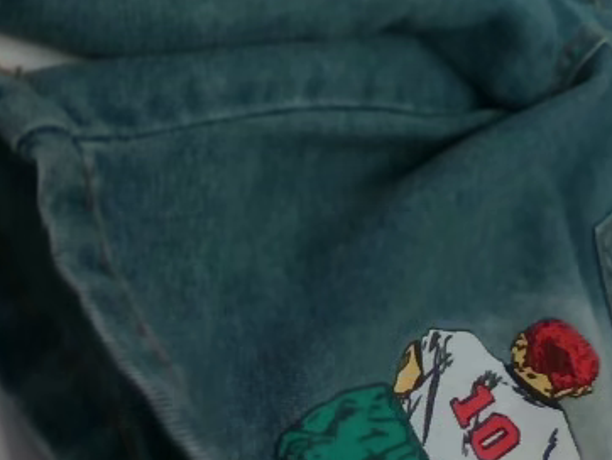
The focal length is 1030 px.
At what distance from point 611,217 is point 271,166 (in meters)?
0.18

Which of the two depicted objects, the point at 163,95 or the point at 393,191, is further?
the point at 393,191

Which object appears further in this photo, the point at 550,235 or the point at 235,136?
the point at 550,235

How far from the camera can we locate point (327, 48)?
28.8 cm

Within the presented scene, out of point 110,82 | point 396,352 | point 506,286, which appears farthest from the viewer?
point 506,286

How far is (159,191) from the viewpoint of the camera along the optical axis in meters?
0.23

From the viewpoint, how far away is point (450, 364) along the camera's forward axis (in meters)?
0.29

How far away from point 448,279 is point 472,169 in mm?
34

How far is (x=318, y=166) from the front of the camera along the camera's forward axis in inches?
11.04

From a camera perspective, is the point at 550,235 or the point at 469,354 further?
the point at 550,235

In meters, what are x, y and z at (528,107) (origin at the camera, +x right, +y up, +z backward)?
(0.074, 0.042, -0.355)

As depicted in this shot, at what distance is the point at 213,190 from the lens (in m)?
0.25

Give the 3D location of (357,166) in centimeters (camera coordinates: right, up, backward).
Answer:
(1.5, 1.8, -29.3)

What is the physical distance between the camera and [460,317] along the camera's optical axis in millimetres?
308

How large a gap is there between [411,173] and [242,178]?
0.07 m

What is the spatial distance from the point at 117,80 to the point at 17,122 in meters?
0.04

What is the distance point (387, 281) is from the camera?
0.929ft

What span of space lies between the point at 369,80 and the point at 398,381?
87mm

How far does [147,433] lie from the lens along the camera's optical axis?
19.4 cm

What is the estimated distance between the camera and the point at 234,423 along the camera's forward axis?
0.23 m

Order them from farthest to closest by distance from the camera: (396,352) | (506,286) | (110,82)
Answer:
1. (506,286)
2. (396,352)
3. (110,82)

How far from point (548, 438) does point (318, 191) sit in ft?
0.33

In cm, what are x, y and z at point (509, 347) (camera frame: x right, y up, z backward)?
(6.0, -3.5, -31.8)
